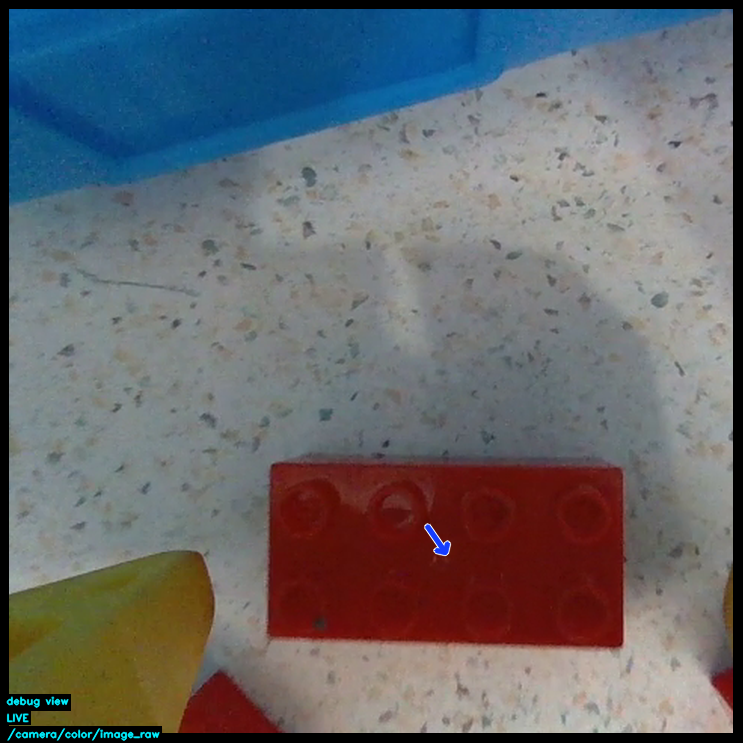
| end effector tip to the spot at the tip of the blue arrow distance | 0.4 inches. |
